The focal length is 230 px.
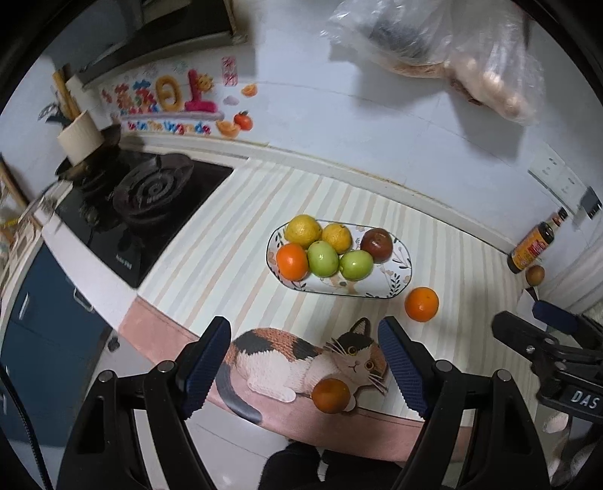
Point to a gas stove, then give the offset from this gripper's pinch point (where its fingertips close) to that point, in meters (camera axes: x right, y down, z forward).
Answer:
[150, 192], offset (-0.410, -0.206, 0.376)

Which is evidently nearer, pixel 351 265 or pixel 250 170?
pixel 351 265

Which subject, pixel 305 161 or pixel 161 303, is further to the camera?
pixel 305 161

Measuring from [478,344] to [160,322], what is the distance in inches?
25.03

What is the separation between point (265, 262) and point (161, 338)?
248 mm

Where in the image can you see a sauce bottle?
[533, 243]

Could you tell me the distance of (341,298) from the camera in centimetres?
40.7

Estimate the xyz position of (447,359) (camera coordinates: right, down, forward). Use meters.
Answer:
(0.275, 0.196, 0.345)

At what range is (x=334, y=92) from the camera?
39.6 cm

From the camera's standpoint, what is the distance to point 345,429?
284 mm

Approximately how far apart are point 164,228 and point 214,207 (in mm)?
131

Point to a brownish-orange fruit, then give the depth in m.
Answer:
[331, 395], 0.273 m

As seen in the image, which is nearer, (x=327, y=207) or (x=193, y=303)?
(x=193, y=303)

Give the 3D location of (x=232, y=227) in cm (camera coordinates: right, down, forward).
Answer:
(-15.2, -6.1, 47.9)

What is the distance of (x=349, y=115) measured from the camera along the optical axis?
1.408ft

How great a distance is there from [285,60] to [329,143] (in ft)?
0.762

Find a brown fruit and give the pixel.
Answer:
(534, 274)

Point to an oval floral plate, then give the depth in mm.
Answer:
[399, 281], 412 mm

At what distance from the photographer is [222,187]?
547 millimetres

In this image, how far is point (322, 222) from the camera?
1.546ft

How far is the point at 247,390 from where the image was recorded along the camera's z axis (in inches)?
12.30

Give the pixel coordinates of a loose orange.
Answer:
(421, 303)

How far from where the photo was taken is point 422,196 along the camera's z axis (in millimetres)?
514
